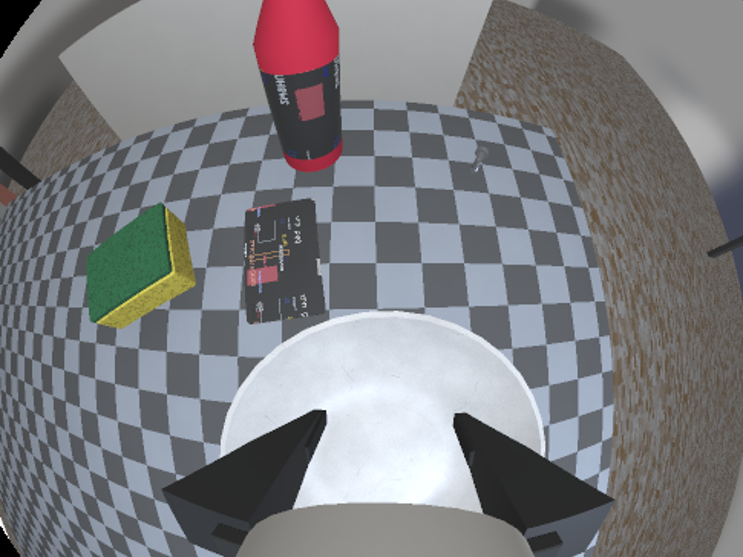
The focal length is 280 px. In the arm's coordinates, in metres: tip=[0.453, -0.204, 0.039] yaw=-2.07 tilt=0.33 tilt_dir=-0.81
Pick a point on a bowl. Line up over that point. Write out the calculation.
Bowl: at (386, 407)
Spot straight below the gripper: (385, 411)
Offset right in the picture ≈ 0.001 m
Offset up in the picture ≈ 0.003 m
Picture right, in the arm's axes = (cos(yaw), sin(yaw)) = (cos(-2.07), sin(-2.07)) = (-0.479, -0.878)
Picture up, in the arm's axes = (-sin(yaw), cos(yaw)) = (0.878, -0.479)
Move = offset right * picture right + offset up * picture up = 0.001 * (-0.479, -0.878) + 0.003 * (0.878, -0.479) = (0.002, -0.002) m
Goal = tip + move = (0.453, -0.204) + (0.002, -0.002) = (0.455, -0.206) m
Length of the move = sqrt(0.002^2 + (-0.002)^2) = 0.003 m
Lined up to begin with (within 0.02 m)? 0.003 < 0.02, so yes
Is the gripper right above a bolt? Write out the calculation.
Bolt: at (480, 155)
Spot straight below the gripper: (385, 411)
Offset right in the picture ≈ 0.073 m
Offset up in the picture ≈ 0.196 m
Picture right, in the arm's axes = (cos(yaw), sin(yaw)) = (cos(-2.07), sin(-2.07)) = (-0.479, -0.878)
Picture up, in the arm's axes = (-sin(yaw), cos(yaw)) = (0.878, -0.479)
Move = offset right * picture right + offset up * picture up = 0.073 * (-0.479, -0.878) + 0.196 * (0.878, -0.479) = (0.137, -0.158) m
Goal = tip + move = (0.453, -0.204) + (0.137, -0.158) = (0.590, -0.362) m
Length of the move = sqrt(0.137^2 + (-0.158)^2) = 0.209 m
Lined up (within 0.02 m)? 0.209 >= 0.02, so no
